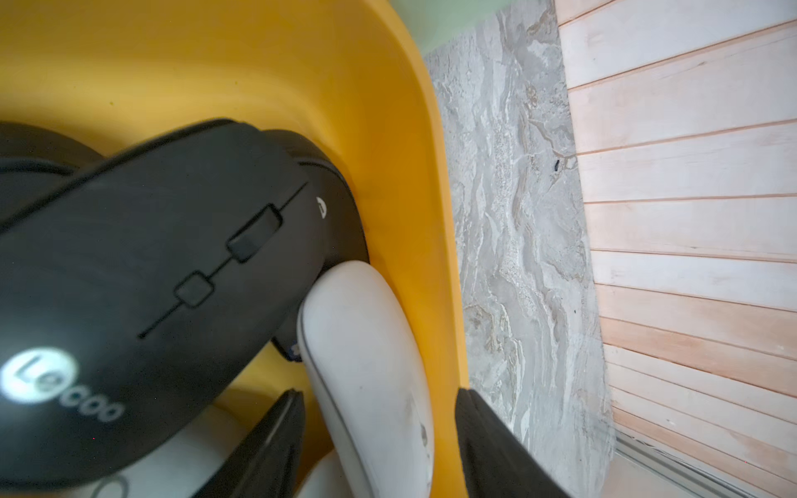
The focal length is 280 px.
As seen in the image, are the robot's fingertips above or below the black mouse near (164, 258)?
below
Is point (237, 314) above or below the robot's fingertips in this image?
above
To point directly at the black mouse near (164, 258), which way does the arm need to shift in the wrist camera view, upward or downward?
up
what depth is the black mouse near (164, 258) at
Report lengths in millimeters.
59
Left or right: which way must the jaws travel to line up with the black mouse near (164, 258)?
left
